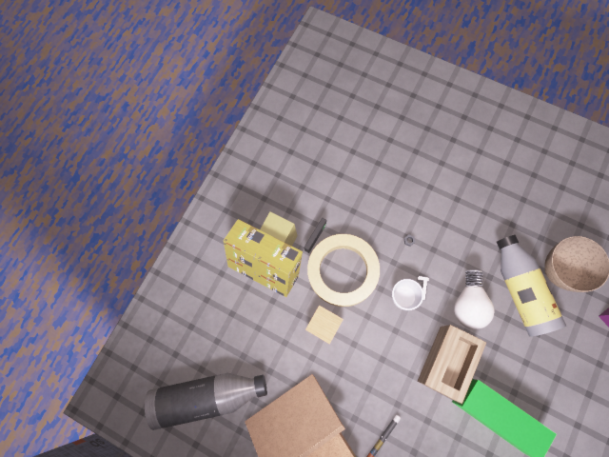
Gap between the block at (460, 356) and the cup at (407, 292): 0.047 m
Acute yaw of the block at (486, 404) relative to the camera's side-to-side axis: 35 degrees
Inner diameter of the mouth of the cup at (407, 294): 0.043 m
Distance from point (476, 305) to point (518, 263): 0.093 m
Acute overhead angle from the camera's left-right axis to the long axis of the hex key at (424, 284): 80 degrees
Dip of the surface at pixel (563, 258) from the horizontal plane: 0 degrees
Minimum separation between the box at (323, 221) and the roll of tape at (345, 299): 0.006 m
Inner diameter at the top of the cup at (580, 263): 0.080 m
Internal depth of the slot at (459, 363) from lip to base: 0.035 m
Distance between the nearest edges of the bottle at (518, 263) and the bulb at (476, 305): 0.030 m
